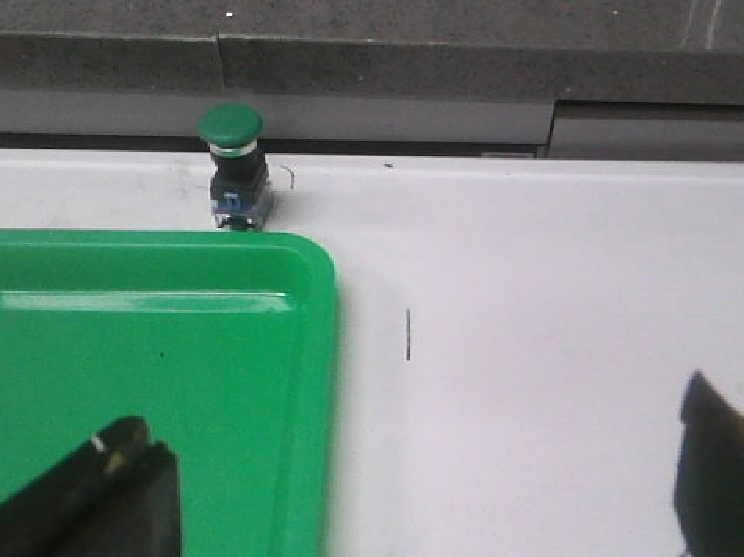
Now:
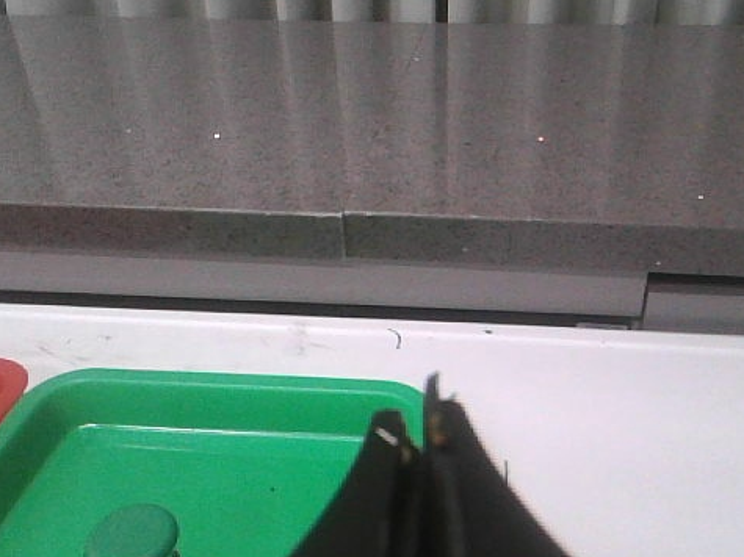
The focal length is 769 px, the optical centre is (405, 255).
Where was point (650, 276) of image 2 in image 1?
[559, 103]
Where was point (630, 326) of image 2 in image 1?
[536, 153]
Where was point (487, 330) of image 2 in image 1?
[388, 164]
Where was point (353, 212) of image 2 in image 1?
[229, 35]
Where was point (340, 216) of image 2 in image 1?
[214, 41]
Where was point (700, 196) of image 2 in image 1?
[615, 11]
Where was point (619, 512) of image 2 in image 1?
[520, 356]
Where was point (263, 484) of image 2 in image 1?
[151, 349]
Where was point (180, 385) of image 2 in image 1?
[44, 246]
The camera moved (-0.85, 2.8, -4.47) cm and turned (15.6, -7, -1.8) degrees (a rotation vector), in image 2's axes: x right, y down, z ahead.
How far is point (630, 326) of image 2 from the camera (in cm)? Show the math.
Same point in image 1: (536, 153)
Lens distortion: small
Without the rotation = (536, 153) rotated by (-15.6, 7, 1.8) degrees = (636, 370)
Shift in y = 370 - 326 = 44 px
Pixels from centre = 370 - 255 = 115 px
Depth = (focal length * move down - pixels from centre * move ahead) / shift = (769 * 2.8 - 115 * (-4.47)) / 44 = (2153.2 - (-514.05)) / 44 = 2667.25 / 44 = 60.6 cm
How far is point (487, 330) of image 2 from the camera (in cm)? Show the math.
Same point in image 1: (388, 164)
Lens distortion: small
Without the rotation = (388, 164) rotated by (-15.6, 7, 1.8) degrees = (483, 376)
Shift in y = 376 - 330 = 46 px
Pixels from centre = 376 - 255 = 121 px
Depth = (focal length * move down - pixels from centre * move ahead) / shift = (769 * 2.8 - 121 * (-4.47)) / 46 = (2153.2 - (-540.87)) / 46 = 2694.07 / 46 = 58.6 cm
